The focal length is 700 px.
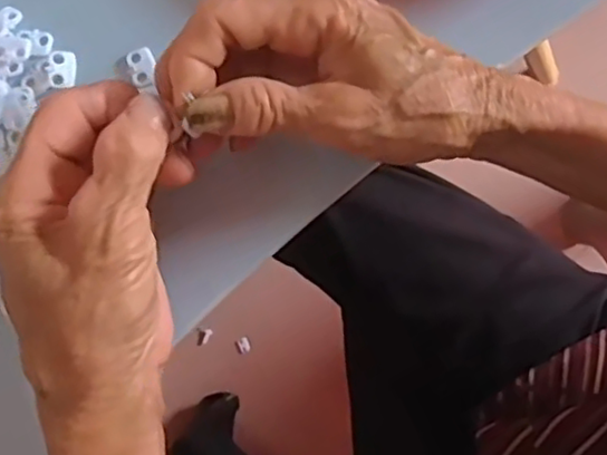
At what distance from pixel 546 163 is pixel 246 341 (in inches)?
31.67

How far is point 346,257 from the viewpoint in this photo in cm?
49.1

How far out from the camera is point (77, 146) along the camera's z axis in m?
0.261

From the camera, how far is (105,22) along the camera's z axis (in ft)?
1.095

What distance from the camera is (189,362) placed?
1.036m

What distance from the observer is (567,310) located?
45.1cm

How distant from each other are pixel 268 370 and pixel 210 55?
0.830 m

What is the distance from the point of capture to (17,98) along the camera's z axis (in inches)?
12.90

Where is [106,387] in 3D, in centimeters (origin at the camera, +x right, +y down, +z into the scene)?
(-6.4, 5.0, 24.3)

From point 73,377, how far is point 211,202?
119 mm

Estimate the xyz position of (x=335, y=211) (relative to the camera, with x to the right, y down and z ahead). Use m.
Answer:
(0.022, -0.013, 0.481)

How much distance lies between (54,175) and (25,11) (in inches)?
5.10

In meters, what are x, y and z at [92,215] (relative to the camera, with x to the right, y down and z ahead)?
(-0.068, -0.005, 0.233)

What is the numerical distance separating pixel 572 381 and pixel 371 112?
0.264 metres

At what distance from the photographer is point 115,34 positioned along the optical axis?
333 mm

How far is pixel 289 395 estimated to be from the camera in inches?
40.88

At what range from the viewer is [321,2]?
24.7 cm
